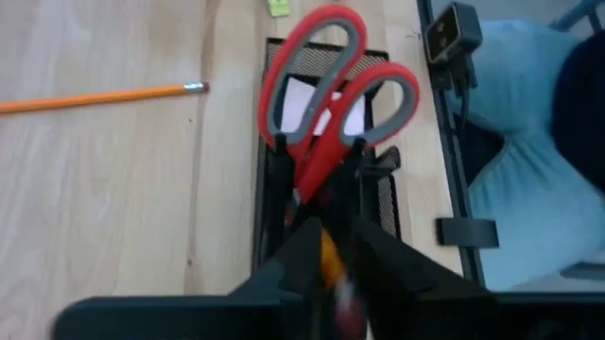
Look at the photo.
range to the spot at pixel (22, 236): 214 mm
measured depth of the spot at pixel (19, 254): 211 mm
sensor-to-spot at pixel (392, 181) distance: 274 mm
the spot at pixel (270, 43) depth estimate: 249 mm
the spot at pixel (60, 59) z distance from camera: 256 mm
the spot at pixel (299, 90) depth (from camera): 275 mm
distance camera to the spot at pixel (296, 122): 269 mm
